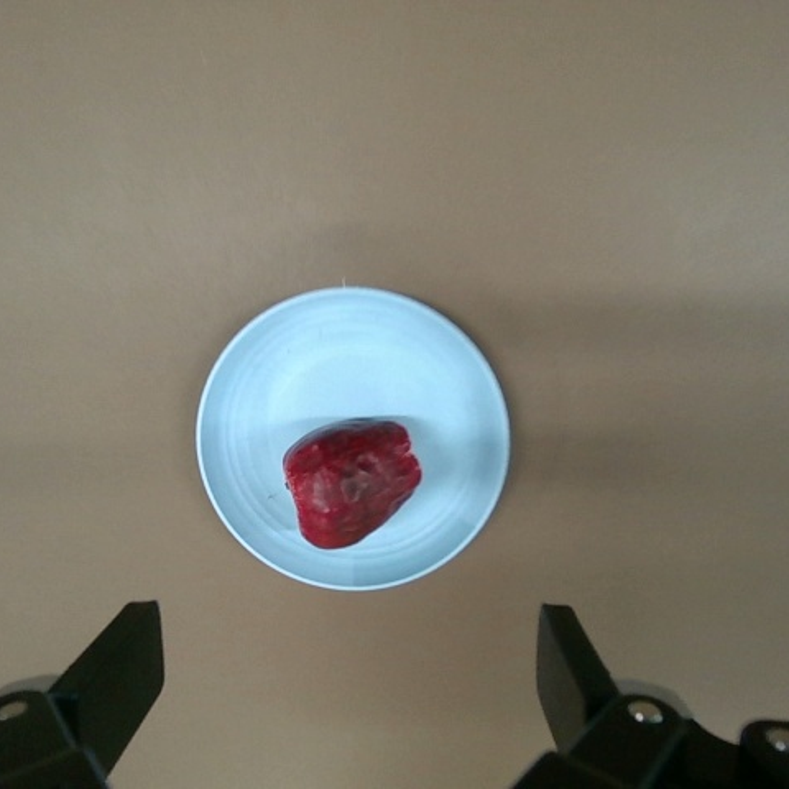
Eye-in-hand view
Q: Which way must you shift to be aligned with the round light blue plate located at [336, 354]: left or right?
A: left
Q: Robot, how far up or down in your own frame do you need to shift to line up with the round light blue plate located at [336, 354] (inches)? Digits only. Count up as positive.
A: +3
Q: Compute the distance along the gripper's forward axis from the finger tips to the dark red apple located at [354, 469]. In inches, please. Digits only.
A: 8
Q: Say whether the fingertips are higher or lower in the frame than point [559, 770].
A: higher
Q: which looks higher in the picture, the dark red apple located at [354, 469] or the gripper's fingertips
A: the dark red apple located at [354, 469]
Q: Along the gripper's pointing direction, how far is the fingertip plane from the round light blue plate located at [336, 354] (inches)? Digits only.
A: 10
